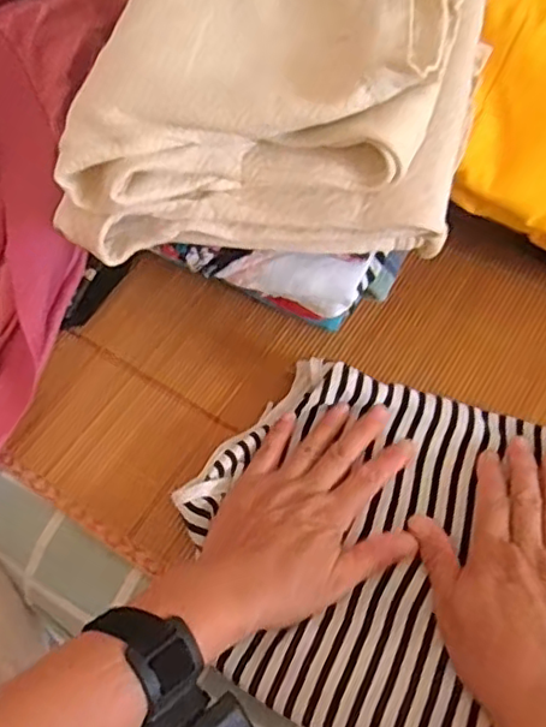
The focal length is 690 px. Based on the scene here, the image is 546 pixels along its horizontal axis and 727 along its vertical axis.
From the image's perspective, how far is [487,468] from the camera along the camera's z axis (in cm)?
45.2

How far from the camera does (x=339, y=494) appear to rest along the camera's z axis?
447 mm

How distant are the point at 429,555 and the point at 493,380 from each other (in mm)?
151

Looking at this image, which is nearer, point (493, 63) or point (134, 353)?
point (493, 63)

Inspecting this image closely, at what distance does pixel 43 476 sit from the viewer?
491mm

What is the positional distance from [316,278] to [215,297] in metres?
0.13

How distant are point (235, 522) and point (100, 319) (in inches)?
8.71

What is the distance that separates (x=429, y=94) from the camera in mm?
413

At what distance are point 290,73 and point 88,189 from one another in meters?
0.14

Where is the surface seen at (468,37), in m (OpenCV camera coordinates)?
(0.121, -0.203, 0.433)

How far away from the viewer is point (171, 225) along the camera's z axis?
436mm

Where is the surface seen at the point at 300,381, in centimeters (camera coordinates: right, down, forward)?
(1.9, 1.3, 49.9)

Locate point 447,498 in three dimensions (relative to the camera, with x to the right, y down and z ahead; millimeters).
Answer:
(112, 86, 454)

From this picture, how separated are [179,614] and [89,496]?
0.465ft

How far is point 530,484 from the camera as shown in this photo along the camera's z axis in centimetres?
43.6

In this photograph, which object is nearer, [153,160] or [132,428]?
[153,160]

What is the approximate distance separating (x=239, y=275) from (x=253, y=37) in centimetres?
15.0

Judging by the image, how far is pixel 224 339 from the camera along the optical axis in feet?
1.81

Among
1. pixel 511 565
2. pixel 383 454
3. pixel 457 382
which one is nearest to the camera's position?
pixel 511 565

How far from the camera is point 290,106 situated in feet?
1.31

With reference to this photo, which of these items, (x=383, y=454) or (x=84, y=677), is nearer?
(x=84, y=677)

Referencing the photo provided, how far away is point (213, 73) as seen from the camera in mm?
414

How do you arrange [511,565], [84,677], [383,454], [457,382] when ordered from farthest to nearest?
1. [457,382]
2. [383,454]
3. [511,565]
4. [84,677]
